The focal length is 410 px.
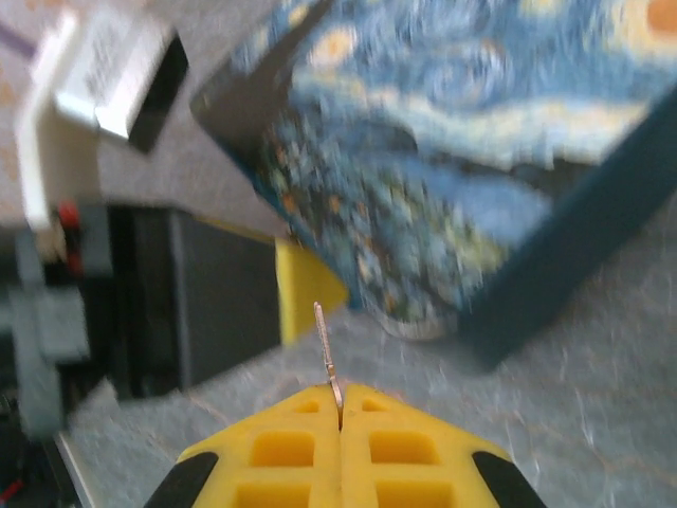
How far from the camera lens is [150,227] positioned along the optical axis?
0.424ft

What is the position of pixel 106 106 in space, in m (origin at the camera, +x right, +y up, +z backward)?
(-0.077, 0.047, -0.133)

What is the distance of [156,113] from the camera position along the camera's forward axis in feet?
0.514

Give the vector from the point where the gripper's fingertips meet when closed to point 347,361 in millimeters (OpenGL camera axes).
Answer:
(2, -24, -126)

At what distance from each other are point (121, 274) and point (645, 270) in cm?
18.6

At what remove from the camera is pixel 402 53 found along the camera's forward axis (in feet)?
0.471

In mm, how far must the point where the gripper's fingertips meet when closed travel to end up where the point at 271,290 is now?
55

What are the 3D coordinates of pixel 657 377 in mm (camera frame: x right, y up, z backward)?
(111, -45, -145)

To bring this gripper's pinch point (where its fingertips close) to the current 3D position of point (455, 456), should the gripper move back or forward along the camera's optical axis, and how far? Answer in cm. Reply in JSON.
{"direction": "back", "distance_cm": 3.0}

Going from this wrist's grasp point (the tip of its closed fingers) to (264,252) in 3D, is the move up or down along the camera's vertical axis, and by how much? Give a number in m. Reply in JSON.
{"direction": "up", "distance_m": 0.035}

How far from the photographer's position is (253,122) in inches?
6.76

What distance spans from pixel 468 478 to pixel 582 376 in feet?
0.413

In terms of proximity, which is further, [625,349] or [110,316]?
[625,349]

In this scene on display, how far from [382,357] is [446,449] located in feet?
0.476

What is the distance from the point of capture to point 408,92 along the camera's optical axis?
0.136 m

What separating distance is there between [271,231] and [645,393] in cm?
21.7

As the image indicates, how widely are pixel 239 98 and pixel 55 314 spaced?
0.384ft

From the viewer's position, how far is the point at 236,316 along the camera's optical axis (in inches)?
5.29

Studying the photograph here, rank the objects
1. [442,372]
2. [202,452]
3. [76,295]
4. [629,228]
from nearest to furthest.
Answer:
[202,452] < [76,295] < [629,228] < [442,372]

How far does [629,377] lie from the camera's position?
0.150 metres

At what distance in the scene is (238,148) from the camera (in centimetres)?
16.8

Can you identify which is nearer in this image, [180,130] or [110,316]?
[110,316]

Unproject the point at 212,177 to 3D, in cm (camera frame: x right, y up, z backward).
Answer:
(-10.9, 6.1, -34.3)

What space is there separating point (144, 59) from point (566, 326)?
18.4 cm

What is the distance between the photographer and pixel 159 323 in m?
0.133

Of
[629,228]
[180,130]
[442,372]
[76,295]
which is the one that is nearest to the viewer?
[76,295]
